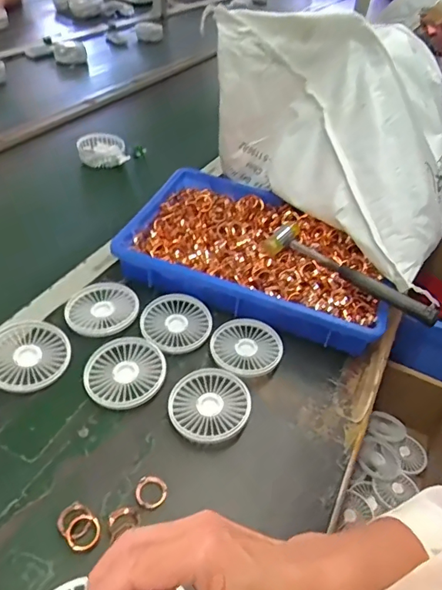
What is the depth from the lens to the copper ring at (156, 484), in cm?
43.8
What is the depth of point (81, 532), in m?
0.40
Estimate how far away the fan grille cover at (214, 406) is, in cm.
50.9
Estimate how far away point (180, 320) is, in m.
0.58
